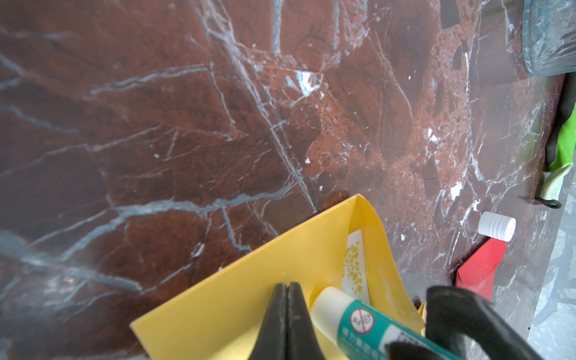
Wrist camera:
Query: If a robot misplaced the yellow envelope near (250, 280) onto the red envelope near (476, 268)'s location, which direction in the image fixes it, left or right?
Result: Left
Query: A rangefinder aimed at the yellow envelope near (250, 280) accidentally measured the red envelope near (476, 268) instead. Is the resulting reading for the yellow envelope near (250, 280) too high or too low?
Result: Too high
Query: Should an alarm that triggers when the red envelope near (476, 268) is left of the gripper in the camera view stay silent?
Result: Yes
Query: To move the white cap near (496, 226) onto the spot of the yellow envelope near (250, 280) by the shortest path, which way does it go in the image, right or left?
Result: Left
Query: If pixel size alone were used to judge real size, would that method underestimate or overestimate the yellow envelope near (250, 280) relative to the red envelope near (476, 268)?
Result: Overestimate
